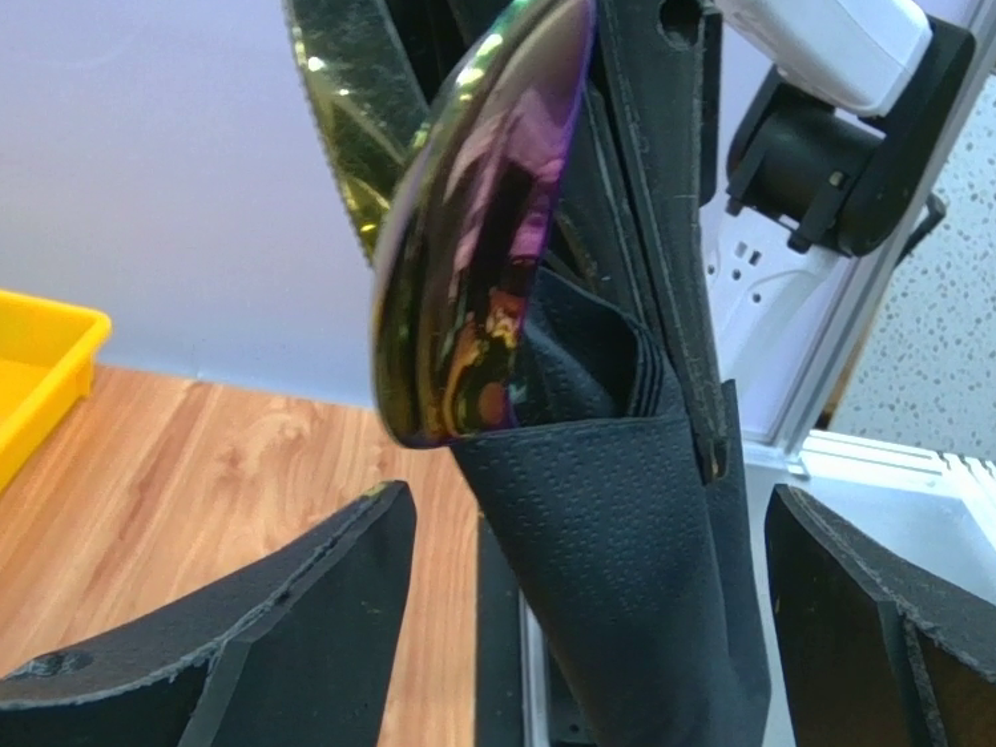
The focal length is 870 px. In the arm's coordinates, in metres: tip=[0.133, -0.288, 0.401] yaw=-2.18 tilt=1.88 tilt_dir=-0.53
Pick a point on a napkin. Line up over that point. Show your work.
Napkin: pixel (638, 572)
Where the gripper would land: (587, 510)
Offset right in the image: about 0.008 m
Offset up in the image: about -0.015 m
Image right, in the arm's axes = (cos(yaw), sin(yaw)) = (cos(-2.18), sin(-2.18)) = (-0.572, -0.820)
Image up, in the arm's axes = (-sin(yaw), cos(yaw)) = (0.820, -0.572)
Move = offset right * image right + offset up * image up = 0.008 * (-0.572, -0.820) + (-0.015) * (0.820, -0.572) = (-0.017, 0.002) m
Goal = tip + move = (0.133, -0.288) + (-0.017, 0.002) = (0.116, -0.286) m
Length of the move = sqrt((-0.017)^2 + 0.002^2) = 0.017 m
Lined up to begin with (within 0.02 m)? 0.017 < 0.02, so yes
